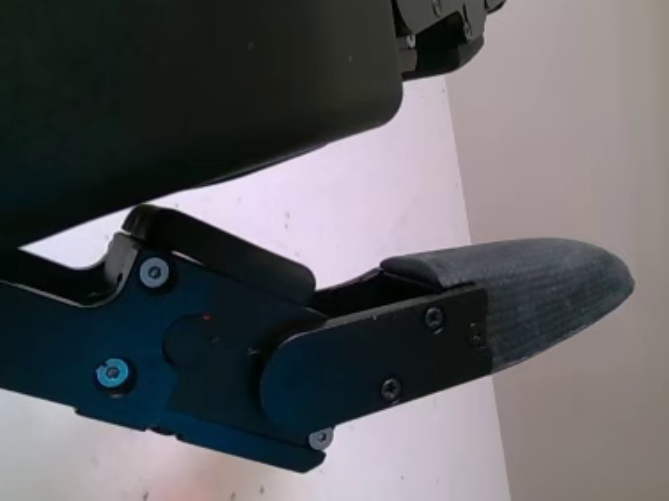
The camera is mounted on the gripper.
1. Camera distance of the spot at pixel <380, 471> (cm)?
Looks like 29.7 centimetres.
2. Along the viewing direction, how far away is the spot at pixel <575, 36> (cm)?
I'd estimate 38.0 centimetres.
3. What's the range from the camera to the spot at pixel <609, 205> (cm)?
Estimated at 39.4 centimetres.
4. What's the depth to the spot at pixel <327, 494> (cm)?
Close to 25.7 centimetres.
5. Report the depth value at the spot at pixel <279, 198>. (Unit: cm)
Maybe 24.4 centimetres.
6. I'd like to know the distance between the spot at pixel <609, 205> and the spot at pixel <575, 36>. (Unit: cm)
9.5 centimetres
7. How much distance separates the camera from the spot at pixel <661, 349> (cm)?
It's about 40.3 centimetres away.
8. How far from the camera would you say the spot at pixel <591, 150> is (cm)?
Somewhere near 39.1 centimetres.
